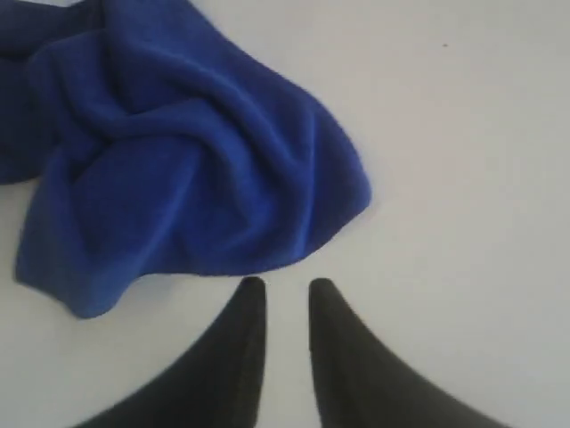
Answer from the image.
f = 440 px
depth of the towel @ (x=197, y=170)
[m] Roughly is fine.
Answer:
Roughly 0.25 m from the viewpoint.
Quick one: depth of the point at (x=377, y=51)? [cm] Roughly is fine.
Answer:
The camera is 25 cm from the point at (x=377, y=51).
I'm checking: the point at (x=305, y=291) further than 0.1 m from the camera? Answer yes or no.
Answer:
yes
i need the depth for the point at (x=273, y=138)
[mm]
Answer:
The point at (x=273, y=138) sits about 245 mm away.
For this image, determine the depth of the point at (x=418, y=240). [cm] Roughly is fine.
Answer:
Somewhere near 24 cm.
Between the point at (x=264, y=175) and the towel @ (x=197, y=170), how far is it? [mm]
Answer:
Around 38 mm.
